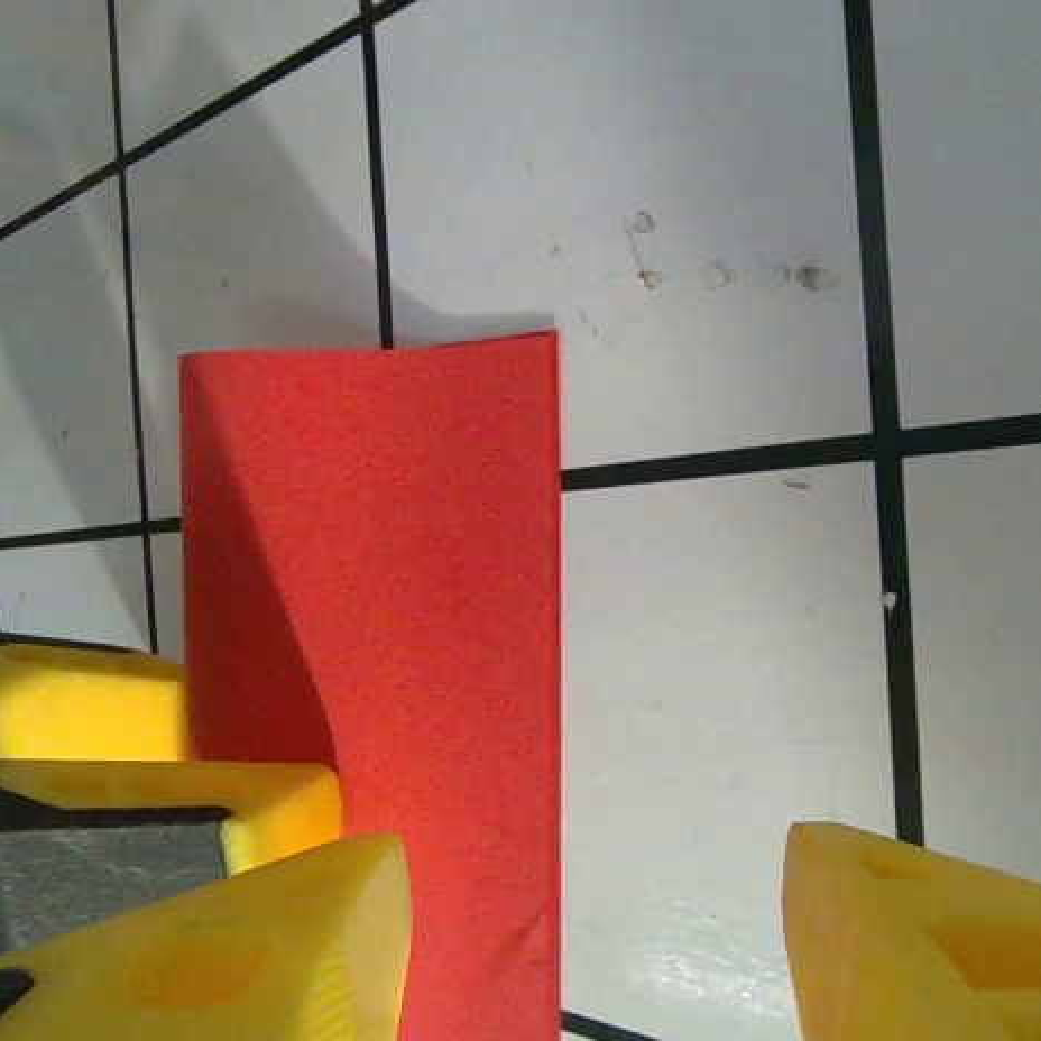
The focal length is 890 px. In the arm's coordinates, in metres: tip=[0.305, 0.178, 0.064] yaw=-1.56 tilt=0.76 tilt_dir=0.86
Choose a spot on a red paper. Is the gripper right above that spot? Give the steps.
Red paper: at (375, 503)
Where the gripper would land: (792, 771)
Gap right in the image ~ -0.083 m
Gap up in the image ~ 0.045 m
Image right, in the arm's axes = (cos(yaw), sin(yaw)) = (cos(-1.56), sin(-1.56)) = (0.011, -1.000)
Image up, in the arm's axes = (-sin(yaw), cos(yaw)) = (1.000, 0.011)
Move = gap right * image right + gap up * image up = -0.083 * (0.011, -1.000) + 0.045 * (1.000, 0.011) = (0.044, 0.083) m
Goal = tip + move = (0.305, 0.178) + (0.044, 0.083) = (0.349, 0.261) m
Distance to move = sqrt(0.044**2 + 0.083**2) = 0.094 m
Lined up (within 0.02 m)? 0.094 >= 0.02, so no
